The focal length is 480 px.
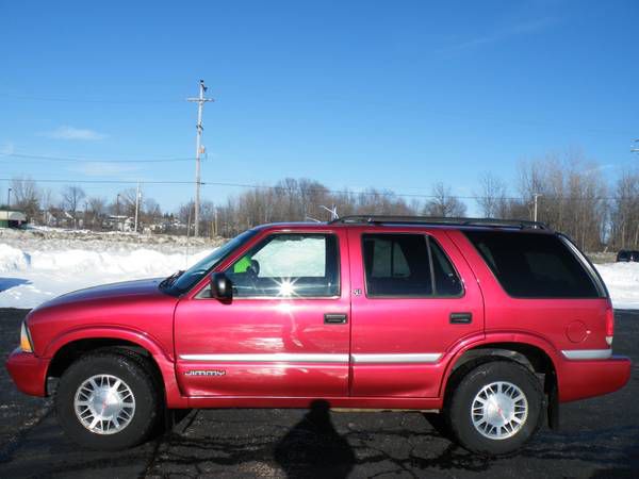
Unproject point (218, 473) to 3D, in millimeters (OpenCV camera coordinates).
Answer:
(-732, 1700, 3527)

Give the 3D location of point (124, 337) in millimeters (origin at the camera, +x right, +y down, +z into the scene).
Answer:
(-1517, 765, 3764)

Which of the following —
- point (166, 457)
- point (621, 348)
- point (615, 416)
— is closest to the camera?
point (166, 457)

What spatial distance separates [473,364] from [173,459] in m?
2.48

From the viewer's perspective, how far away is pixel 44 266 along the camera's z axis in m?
16.3

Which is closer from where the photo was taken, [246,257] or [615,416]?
[246,257]

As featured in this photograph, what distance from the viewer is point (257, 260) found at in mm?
4117

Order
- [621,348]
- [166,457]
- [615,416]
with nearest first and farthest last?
[166,457], [615,416], [621,348]

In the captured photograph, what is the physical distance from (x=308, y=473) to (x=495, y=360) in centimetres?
174

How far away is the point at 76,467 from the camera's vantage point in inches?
139

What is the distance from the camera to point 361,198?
5897 centimetres

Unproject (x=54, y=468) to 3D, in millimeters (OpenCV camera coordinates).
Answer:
(-1916, 1662, 3512)

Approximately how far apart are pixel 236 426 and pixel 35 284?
10.9 m

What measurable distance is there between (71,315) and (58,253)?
52.2 feet

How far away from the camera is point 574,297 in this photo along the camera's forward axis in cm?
400

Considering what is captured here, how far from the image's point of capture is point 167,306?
382 cm

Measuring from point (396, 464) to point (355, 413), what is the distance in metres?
1.09

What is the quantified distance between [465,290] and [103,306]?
9.52ft

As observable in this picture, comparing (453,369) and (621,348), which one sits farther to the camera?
(621,348)

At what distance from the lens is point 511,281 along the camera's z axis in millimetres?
4020

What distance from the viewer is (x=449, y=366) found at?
3869 mm

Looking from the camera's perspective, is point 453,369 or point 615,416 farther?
point 615,416

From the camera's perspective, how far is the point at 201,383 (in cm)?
381
